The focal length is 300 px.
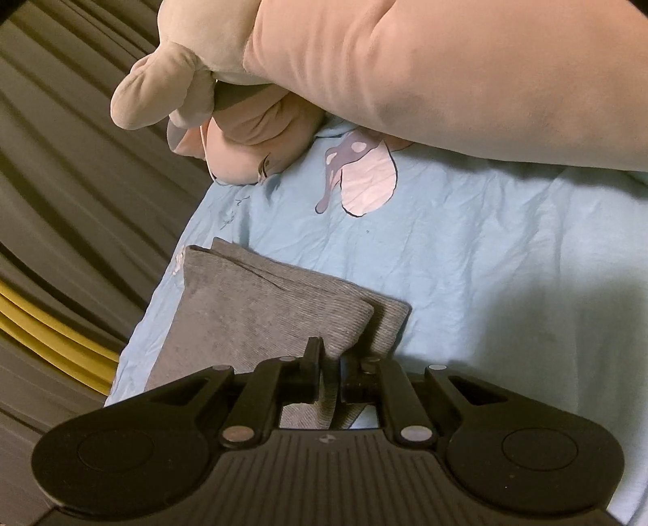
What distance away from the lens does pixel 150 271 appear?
114.6 cm

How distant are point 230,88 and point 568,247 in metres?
0.322

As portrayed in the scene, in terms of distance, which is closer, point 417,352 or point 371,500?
point 371,500

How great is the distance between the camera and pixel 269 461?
48 mm

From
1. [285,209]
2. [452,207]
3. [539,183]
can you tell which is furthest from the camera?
[285,209]

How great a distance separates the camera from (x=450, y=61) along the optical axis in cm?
9.5

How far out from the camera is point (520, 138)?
10.7 cm

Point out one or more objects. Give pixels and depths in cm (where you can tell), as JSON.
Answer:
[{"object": "pink plush toy", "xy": [445, 77], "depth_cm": 10.3}, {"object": "grey pants", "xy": [259, 315]}, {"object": "blue bedsheet", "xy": [506, 283], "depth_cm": 12.1}]

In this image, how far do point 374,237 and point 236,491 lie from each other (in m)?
0.180

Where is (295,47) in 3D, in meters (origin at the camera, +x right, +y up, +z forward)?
(-0.015, 0.145, 0.149)

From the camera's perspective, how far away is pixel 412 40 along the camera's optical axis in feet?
0.322

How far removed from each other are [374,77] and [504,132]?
7.0cm

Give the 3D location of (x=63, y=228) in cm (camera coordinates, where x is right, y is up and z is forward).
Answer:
(-102.1, 19.1, 86.2)

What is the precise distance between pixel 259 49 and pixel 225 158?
222 millimetres

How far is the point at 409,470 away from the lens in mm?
45

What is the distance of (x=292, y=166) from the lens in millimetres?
354

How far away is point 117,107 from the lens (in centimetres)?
17.9

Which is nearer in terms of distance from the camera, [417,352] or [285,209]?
[417,352]
